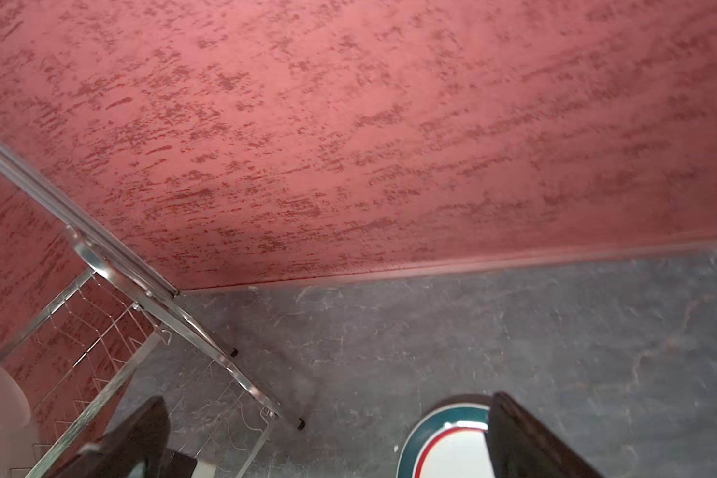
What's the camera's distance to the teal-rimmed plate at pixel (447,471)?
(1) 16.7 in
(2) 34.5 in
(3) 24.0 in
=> 1
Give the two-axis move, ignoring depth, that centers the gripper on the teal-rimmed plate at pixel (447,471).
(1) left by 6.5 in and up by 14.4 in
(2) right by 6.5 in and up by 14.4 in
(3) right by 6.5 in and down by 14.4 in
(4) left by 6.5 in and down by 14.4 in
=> 3
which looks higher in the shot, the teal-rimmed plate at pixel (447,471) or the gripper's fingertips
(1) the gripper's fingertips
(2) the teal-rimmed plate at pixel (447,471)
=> 1
